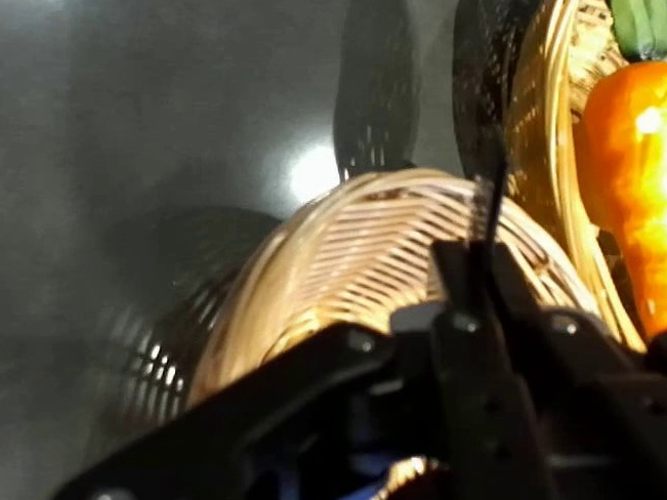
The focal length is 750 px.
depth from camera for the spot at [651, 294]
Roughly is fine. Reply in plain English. I'd estimate 242 millimeters.
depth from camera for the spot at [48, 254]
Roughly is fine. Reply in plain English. I'd estimate 212 millimeters.
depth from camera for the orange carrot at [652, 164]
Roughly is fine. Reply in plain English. I'd estimate 238 millimeters.
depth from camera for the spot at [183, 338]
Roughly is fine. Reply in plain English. I'd estimate 233 millimeters.
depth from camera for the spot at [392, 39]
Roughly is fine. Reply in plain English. I'd estimate 283 millimeters.
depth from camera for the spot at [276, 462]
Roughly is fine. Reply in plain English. I'd estimate 100 millimeters.
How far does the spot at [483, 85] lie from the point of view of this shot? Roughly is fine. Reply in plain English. 310 millimeters, roughly.
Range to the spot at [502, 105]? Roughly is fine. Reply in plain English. Its depth is about 312 millimeters.
